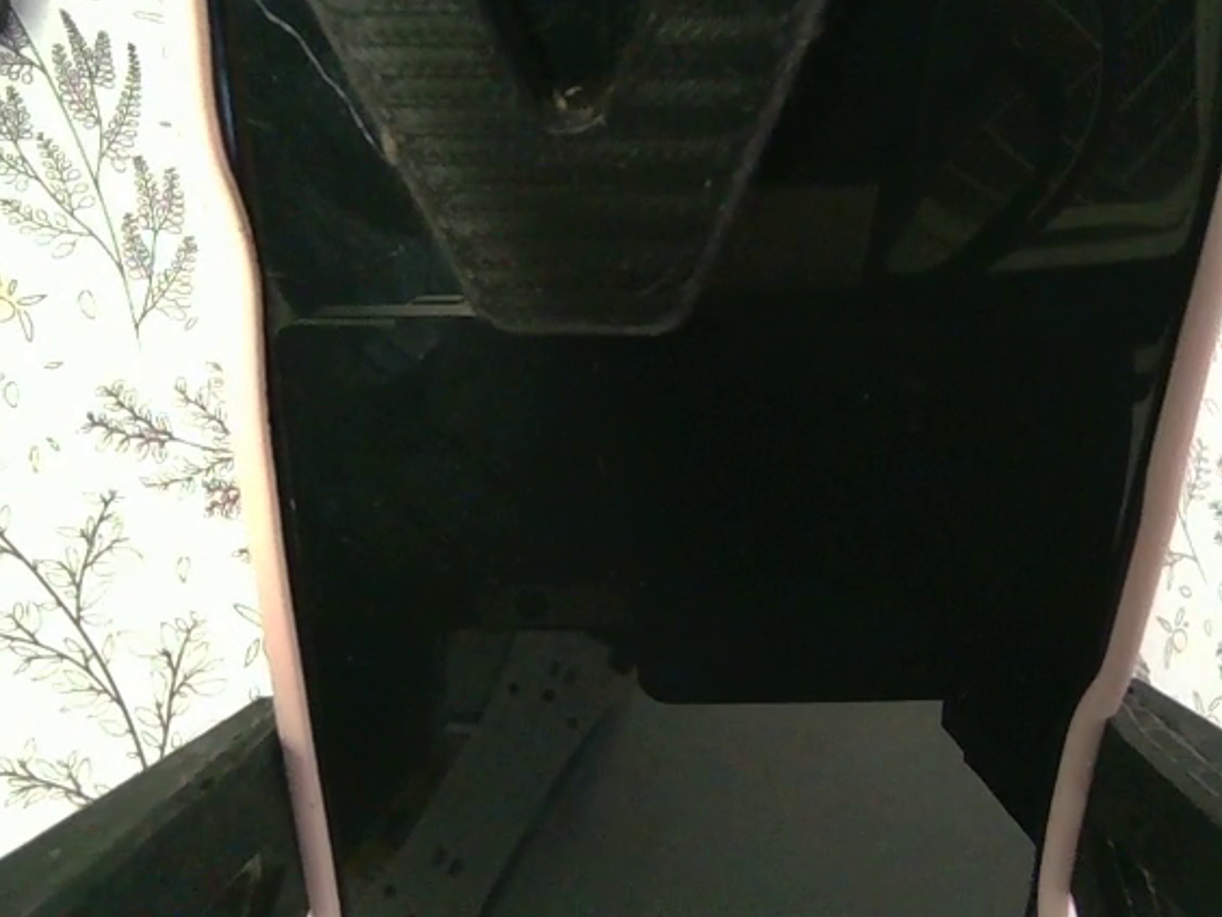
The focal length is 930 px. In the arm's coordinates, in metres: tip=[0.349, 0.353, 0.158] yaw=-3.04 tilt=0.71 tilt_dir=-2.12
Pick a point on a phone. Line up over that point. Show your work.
Phone: at (711, 493)
Spot straight below the gripper: (698, 744)
Gap right in the picture: about -0.010 m
Gap up in the picture: about 0.025 m
Picture right, in the arm's axes = (cos(yaw), sin(yaw)) = (cos(-3.04), sin(-3.04)) = (-0.995, -0.101)
Picture up, in the arm's axes = (-sin(yaw), cos(yaw)) = (0.101, -0.995)
Move = gap right * picture right + gap up * picture up = -0.010 * (-0.995, -0.101) + 0.025 * (0.101, -0.995) = (0.012, -0.024) m
New position = tip + move = (0.349, 0.353) + (0.012, -0.024) = (0.361, 0.329) m
Distance to move = sqrt(0.012^2 + (-0.024)^2) = 0.027 m
Lined up to begin with (within 0.02 m)? 0.027 >= 0.02, so no
